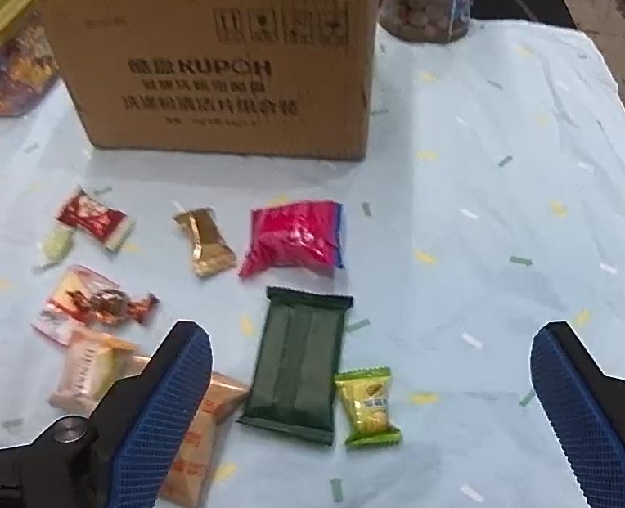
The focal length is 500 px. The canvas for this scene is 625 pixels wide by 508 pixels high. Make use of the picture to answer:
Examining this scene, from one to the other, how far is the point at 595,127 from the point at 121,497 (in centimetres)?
44.2

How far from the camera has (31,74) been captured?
0.425 metres

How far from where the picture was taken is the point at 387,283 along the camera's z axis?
0.321 m

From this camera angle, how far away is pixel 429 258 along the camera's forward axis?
1.079 feet

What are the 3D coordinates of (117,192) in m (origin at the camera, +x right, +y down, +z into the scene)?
(-0.155, -0.044, 0.376)

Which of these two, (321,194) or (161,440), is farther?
(321,194)

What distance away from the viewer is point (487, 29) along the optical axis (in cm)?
46.4

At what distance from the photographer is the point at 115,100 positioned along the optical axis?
349 millimetres

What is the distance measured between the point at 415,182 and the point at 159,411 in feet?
1.001

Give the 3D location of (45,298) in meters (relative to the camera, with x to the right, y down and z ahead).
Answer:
(-0.193, 0.037, 0.327)

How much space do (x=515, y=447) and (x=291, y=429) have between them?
126mm

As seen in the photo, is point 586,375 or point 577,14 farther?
point 577,14

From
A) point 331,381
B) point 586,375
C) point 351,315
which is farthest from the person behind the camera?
point 351,315

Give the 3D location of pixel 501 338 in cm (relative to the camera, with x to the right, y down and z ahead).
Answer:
(11.4, 5.4, 29.3)

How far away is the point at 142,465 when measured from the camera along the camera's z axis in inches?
3.19

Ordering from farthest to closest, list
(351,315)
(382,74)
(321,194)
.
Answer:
(382,74) → (321,194) → (351,315)

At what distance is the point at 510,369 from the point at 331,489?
12.6cm

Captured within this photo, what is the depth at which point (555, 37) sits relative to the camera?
0.452 m

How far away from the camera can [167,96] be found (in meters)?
0.341

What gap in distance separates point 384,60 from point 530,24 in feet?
0.599

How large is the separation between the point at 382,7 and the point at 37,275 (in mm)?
403

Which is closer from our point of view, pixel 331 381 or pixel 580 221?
pixel 331 381

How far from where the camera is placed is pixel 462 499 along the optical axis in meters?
0.243
